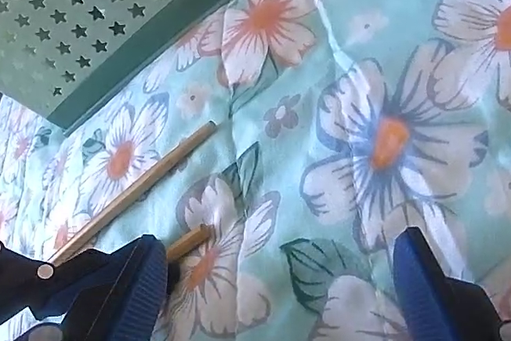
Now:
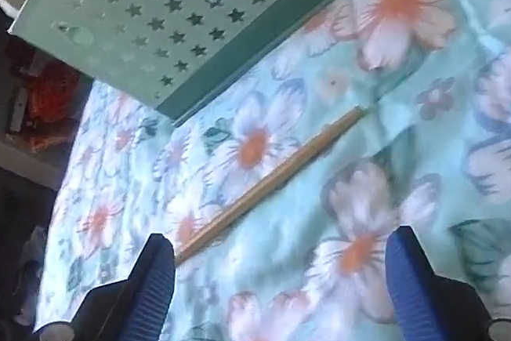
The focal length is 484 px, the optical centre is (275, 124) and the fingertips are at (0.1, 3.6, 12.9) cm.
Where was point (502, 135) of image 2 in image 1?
[341, 154]
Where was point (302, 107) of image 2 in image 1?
[164, 120]
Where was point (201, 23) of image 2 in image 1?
[84, 35]
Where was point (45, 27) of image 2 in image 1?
out of view
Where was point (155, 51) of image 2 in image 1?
[43, 61]
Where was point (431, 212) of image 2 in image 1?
[267, 229]
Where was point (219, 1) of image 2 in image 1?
[100, 13]
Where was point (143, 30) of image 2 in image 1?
[32, 40]
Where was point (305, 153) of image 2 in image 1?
[162, 167]
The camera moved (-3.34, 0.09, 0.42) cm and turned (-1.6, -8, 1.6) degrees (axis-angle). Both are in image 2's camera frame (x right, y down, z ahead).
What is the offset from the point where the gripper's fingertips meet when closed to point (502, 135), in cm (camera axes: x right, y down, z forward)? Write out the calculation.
In image 1: (341, 154)
Lens distortion: too large to triangulate
Depth by eye ≈ 15.3 cm
Right of the camera ≈ 7.8 cm
Down from the camera ≈ 0.4 cm
Offset = (right, down, depth) - fingertips = (7.8, 0.4, 15.3) - (0.1, 3.6, 12.9) = (7.7, -3.2, 2.4) cm
Would the fingertips close on that exact spot? no
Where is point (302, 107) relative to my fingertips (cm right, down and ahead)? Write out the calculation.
In image 1: (164, 120)
Lens distortion: small
With the camera's turn undone = (164, 120) rotated by (1.6, 8, -1.6) degrees = (233, 109)
Parallax in x = 233 - 302 = -69 px
Pixels from centre = 233 - 275 = -42 px
Depth = (focal length · move right - pixels from centre · move ahead) / parallax = (484 · (-3.34) - (-42) · 0.42) / (-69) = (-1616.56 - (-17.64)) / (-69) = -1598.92 / (-69) = 23.2 cm
Right of the camera = (x - centre x) · depth / focal length = (302 - 275) · 23.2 / 484 = 1.3 cm
Down from the camera = (y - centre y) · depth / focal length = (107 - 124) · 23.2 / 484 = -0.8 cm
Offset = (right, down, depth) - fingertips = (1.3, -0.8, 23.2) - (0.1, 3.6, 12.9) = (1.2, -4.4, 10.3) cm
Would the fingertips close on that exact spot? no
